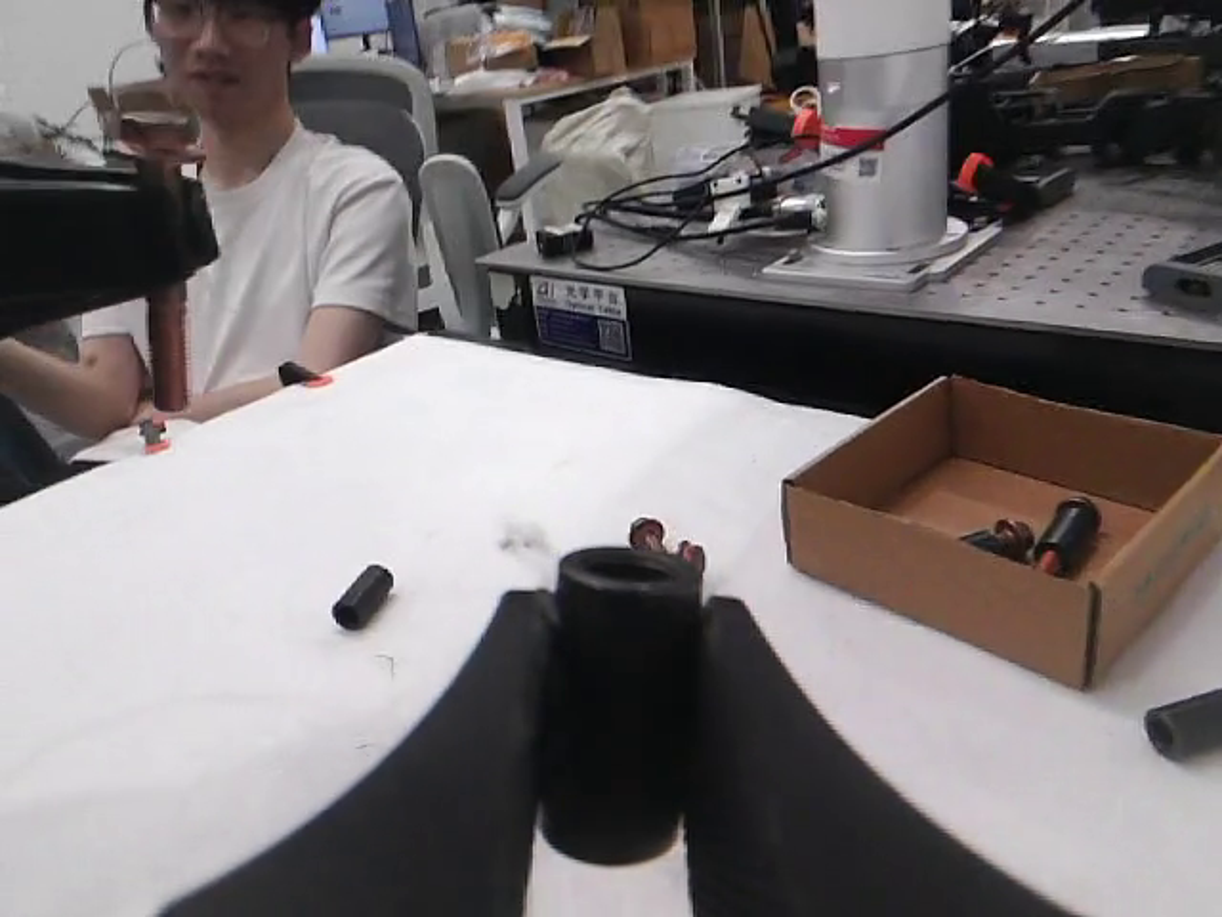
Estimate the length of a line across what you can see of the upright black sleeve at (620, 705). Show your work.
Real size ≈ 3.6 cm
Endpoints: (605, 864), (635, 550)
Size in the image = √((635 − 605)² + (864 − 550)²) = 315 px
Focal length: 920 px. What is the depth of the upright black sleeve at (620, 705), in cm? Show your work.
Distance from the camera = focal length × real size / size in the image = 920 × 3.6 / 315 = 10.5 cm
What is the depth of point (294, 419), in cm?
75.0
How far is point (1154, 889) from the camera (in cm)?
29.3
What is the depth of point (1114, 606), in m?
0.365
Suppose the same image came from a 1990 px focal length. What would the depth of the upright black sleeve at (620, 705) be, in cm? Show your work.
Distance from the camera = focal length × real size / size in the image = 1990 × 3.6 / 315 = 22.7 cm
